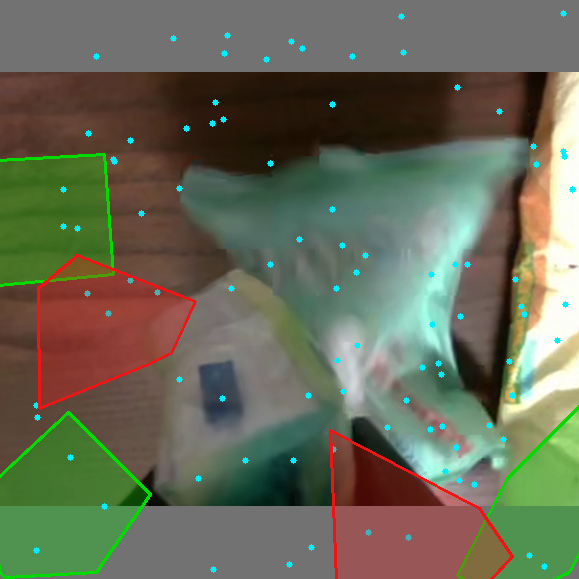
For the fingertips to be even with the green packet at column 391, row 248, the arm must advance 5 centimetres.
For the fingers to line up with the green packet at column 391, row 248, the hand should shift 3 centimetres to the right.
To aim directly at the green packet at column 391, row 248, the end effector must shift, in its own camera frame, up.
